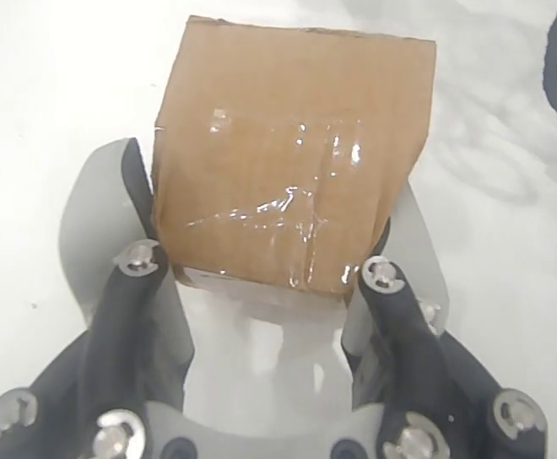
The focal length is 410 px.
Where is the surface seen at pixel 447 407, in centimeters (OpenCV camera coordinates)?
(2.9, 3.0, 7.3)

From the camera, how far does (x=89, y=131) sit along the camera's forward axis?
0.22m

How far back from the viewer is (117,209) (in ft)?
0.33

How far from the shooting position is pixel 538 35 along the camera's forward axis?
0.808 ft

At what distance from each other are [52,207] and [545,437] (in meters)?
0.21

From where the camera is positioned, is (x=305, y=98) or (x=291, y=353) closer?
(x=305, y=98)

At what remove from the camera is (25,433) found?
6.9cm

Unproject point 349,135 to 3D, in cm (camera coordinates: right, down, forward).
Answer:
(2.0, -2.7, 11.4)

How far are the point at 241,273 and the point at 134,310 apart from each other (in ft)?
0.12

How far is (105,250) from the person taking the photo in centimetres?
9.6

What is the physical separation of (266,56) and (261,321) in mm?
119

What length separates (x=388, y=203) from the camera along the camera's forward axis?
0.11m

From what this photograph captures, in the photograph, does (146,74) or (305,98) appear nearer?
(305,98)

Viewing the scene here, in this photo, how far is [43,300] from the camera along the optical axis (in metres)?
0.19

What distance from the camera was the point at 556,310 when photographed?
0.20 metres

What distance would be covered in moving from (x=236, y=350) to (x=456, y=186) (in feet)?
0.45

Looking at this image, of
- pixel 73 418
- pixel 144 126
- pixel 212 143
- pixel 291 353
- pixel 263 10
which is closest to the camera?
pixel 73 418

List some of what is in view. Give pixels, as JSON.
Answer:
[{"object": "black cable", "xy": [551, 59]}]
